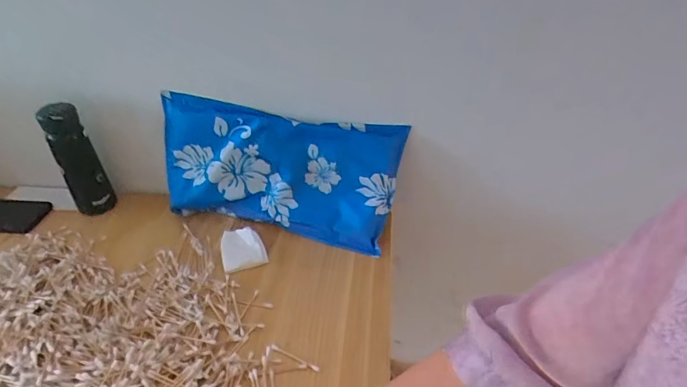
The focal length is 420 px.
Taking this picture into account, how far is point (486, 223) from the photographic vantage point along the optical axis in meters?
0.76

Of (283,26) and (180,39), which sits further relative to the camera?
(180,39)

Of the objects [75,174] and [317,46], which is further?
[75,174]

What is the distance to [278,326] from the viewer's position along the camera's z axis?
553 millimetres

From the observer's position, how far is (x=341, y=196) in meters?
0.66

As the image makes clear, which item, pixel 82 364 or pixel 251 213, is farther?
pixel 251 213

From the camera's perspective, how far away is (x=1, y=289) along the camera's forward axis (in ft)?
1.78

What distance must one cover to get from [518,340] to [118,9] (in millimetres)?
603

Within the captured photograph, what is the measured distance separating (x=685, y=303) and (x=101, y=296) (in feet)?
2.04

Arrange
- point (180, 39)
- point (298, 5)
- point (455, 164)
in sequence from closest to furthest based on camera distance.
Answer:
point (298, 5)
point (180, 39)
point (455, 164)

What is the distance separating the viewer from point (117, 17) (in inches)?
22.62

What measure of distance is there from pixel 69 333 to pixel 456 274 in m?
0.64

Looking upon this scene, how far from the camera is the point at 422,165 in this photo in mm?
682

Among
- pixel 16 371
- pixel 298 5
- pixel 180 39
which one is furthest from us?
pixel 180 39

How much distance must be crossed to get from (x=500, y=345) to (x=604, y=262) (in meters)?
0.10

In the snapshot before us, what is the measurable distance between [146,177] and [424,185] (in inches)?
20.07

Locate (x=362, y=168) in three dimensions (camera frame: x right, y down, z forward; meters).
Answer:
(0.028, -0.038, 0.645)

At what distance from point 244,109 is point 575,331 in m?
0.51

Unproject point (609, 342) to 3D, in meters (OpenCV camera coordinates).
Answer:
(0.169, 0.095, 0.270)

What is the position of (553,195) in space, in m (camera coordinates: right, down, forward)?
(0.356, 0.004, 0.719)

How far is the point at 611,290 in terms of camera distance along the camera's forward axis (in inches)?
10.47

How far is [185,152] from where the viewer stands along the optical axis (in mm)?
671

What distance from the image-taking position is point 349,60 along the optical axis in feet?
1.65
